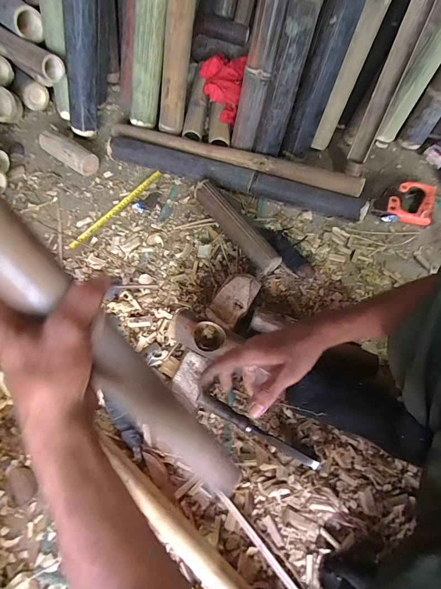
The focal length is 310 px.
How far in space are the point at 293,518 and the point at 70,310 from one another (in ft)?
1.718

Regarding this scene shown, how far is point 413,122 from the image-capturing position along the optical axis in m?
0.790

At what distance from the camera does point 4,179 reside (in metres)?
0.759

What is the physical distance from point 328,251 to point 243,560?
616 millimetres

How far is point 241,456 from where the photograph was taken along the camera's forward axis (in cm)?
56.5

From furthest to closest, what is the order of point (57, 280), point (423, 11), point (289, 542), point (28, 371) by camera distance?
point (423, 11)
point (289, 542)
point (57, 280)
point (28, 371)

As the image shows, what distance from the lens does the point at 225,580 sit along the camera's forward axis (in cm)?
46.8

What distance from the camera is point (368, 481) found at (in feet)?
1.802

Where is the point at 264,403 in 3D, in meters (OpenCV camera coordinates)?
(0.054, 0.132, 0.379)

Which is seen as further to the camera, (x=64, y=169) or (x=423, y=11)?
(x=64, y=169)

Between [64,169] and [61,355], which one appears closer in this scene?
[61,355]

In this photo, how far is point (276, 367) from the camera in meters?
0.389

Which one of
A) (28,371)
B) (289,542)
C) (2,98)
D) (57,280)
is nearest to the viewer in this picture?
(28,371)

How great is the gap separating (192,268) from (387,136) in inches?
25.48

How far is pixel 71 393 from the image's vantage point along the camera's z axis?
224mm

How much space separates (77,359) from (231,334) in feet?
1.183

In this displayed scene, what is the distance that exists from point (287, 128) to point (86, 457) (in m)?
0.826

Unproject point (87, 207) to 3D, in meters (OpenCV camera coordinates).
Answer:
(-0.329, -0.215, 0.775)

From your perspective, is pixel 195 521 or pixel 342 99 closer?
pixel 195 521

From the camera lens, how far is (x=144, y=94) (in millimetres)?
784

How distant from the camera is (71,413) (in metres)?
0.221

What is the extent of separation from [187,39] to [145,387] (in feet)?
2.537

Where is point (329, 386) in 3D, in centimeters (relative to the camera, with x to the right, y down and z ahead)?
(17.4, 14.7, 50.2)
